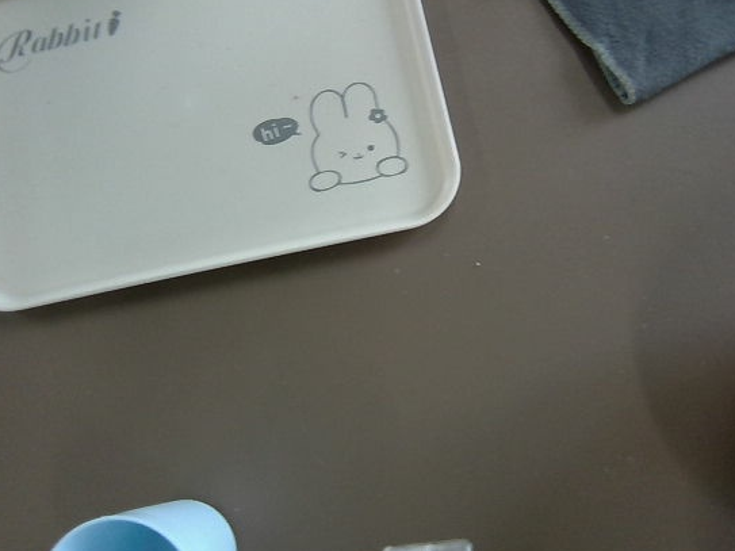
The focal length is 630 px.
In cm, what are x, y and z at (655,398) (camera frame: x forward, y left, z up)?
(34.3, -15.8, -6.7)

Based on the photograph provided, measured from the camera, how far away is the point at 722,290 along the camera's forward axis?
34.7cm

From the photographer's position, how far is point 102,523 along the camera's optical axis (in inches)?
11.45

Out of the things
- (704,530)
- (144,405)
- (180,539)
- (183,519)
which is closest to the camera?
(180,539)

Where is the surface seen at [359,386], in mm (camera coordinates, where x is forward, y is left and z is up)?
(359, 5, -63)

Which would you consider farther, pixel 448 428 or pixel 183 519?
pixel 448 428

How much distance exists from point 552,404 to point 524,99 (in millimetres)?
179

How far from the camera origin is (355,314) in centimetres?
36.5

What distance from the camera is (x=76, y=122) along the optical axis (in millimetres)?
397

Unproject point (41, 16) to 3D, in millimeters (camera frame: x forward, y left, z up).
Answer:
(409, 215, 170)

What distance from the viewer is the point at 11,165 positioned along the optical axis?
1.303 ft

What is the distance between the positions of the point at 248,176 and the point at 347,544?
0.719 ft

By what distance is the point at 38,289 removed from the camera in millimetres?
383

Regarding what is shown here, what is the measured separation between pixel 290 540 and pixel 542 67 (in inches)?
12.27

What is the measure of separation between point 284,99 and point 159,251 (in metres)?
0.121

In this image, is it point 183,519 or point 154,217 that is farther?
point 154,217

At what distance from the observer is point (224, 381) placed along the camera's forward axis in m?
0.367

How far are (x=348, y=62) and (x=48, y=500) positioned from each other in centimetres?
31.4

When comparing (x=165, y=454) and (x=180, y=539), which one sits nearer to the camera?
(x=180, y=539)

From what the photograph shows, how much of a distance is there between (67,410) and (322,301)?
16.4 cm

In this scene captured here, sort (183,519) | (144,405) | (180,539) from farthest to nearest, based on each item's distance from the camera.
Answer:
(144,405)
(183,519)
(180,539)

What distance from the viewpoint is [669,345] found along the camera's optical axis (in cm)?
34.6

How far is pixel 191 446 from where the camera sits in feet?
1.194
